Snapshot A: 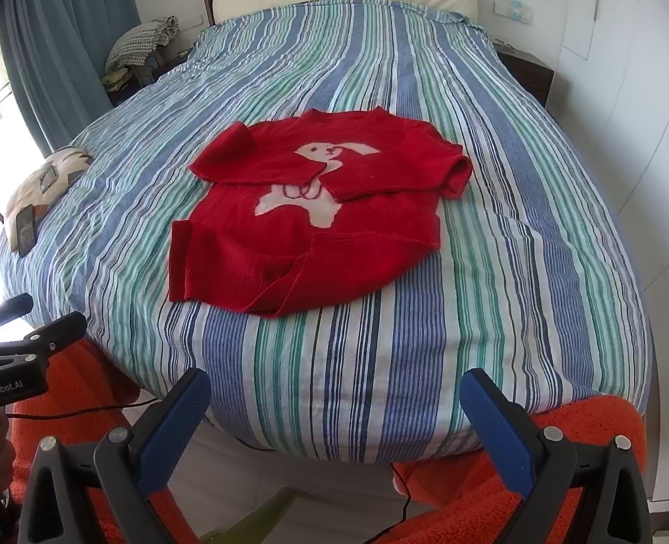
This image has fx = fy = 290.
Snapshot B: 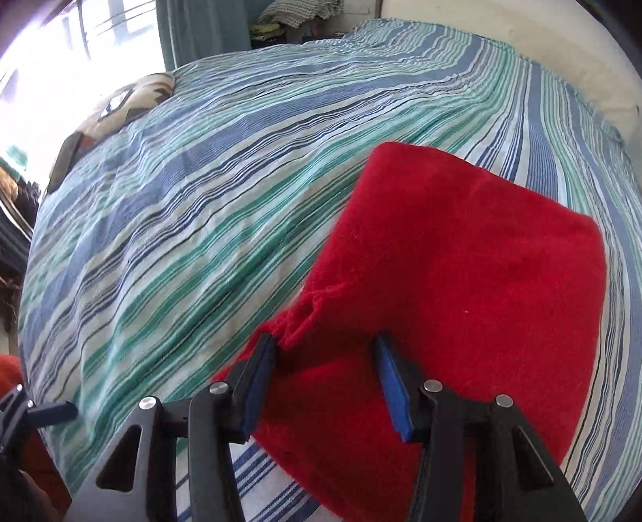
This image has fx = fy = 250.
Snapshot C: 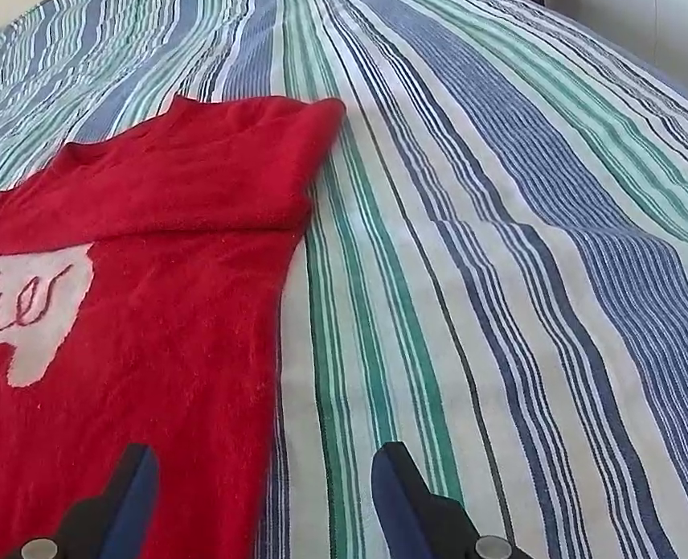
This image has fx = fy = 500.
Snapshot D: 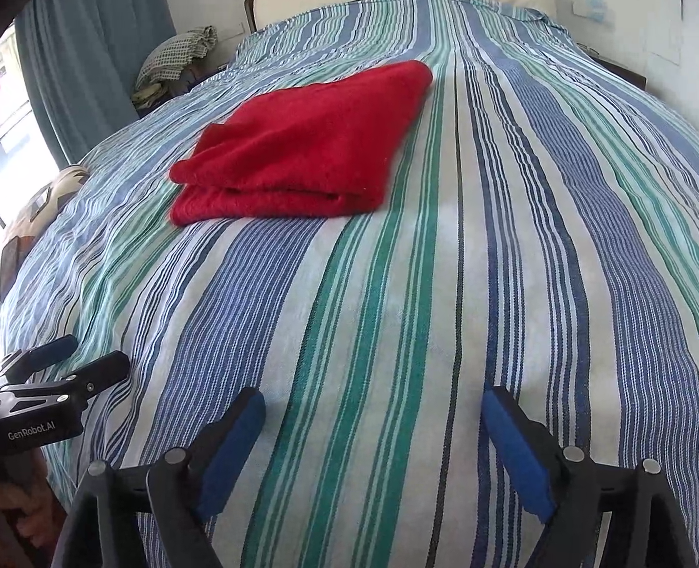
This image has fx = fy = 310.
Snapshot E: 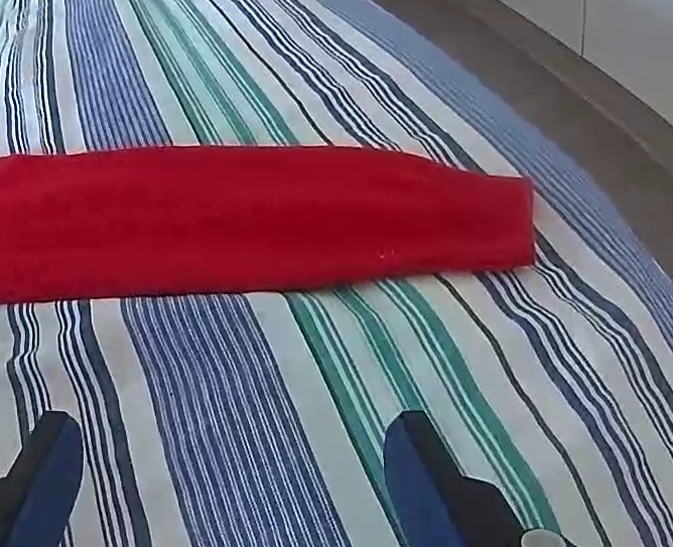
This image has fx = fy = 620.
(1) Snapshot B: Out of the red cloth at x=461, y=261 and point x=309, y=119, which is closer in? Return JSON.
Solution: {"estimate": "red cloth at x=461, y=261"}
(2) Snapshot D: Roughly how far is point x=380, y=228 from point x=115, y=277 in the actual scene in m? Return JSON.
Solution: {"estimate_m": 0.212}
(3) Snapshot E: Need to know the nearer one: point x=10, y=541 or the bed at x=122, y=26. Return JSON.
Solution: {"estimate": "point x=10, y=541"}
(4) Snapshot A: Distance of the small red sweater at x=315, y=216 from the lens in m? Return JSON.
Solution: {"estimate_m": 0.364}
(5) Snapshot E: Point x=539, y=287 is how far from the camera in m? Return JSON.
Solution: {"estimate_m": 0.249}
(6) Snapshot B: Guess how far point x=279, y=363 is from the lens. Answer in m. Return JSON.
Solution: {"estimate_m": 0.105}
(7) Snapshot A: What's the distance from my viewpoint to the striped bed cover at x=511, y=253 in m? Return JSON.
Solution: {"estimate_m": 0.313}
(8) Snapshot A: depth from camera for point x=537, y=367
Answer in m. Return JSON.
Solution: {"estimate_m": 0.235}
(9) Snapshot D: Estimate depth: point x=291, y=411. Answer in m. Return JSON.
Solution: {"estimate_m": 0.109}
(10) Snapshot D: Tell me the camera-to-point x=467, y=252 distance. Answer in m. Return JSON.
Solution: {"estimate_m": 0.137}
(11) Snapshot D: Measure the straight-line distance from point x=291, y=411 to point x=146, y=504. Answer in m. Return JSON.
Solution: {"estimate_m": 0.066}
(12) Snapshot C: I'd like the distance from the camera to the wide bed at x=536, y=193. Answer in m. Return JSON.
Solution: {"estimate_m": 0.276}
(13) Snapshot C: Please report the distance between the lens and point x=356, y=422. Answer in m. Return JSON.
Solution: {"estimate_m": 0.191}
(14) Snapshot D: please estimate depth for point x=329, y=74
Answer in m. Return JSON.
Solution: {"estimate_m": 0.469}
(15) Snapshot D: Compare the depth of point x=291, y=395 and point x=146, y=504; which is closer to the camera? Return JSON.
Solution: {"estimate": "point x=146, y=504"}
